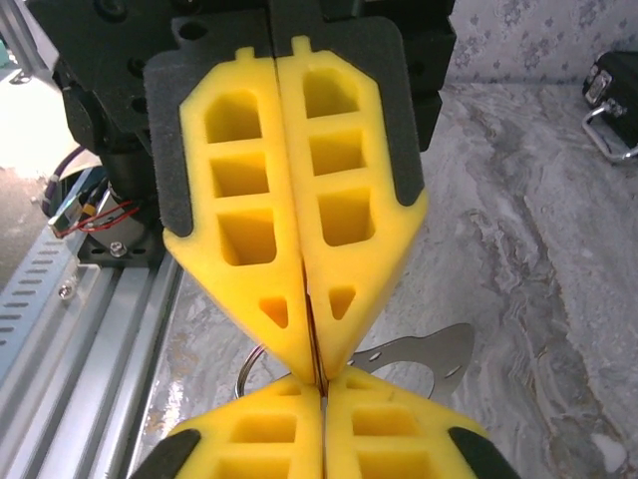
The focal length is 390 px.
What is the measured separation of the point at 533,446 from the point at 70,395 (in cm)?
30.0

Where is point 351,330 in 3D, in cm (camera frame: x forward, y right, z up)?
(7.2, 0.6, -1.7)

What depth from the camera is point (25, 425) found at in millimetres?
241

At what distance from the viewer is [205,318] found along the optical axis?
0.297 meters

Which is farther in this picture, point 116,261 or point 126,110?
point 116,261

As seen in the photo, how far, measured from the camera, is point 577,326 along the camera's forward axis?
30.2 centimetres

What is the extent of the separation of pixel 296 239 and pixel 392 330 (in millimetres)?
241

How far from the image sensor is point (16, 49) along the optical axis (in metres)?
0.519

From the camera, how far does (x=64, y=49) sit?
8.8 centimetres

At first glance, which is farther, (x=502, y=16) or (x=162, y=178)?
(x=502, y=16)

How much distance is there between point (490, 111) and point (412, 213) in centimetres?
54.8

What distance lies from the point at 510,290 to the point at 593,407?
0.099m

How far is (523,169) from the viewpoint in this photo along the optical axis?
1.465 ft

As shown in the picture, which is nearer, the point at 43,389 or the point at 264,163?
the point at 264,163

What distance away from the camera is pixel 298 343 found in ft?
0.233

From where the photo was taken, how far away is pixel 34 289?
312 mm

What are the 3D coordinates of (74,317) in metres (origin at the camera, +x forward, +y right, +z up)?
(0.295, -0.188, -0.060)

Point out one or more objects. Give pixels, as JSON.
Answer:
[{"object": "keyring", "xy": [246, 371]}, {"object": "flat silvery plate", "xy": [429, 351]}]
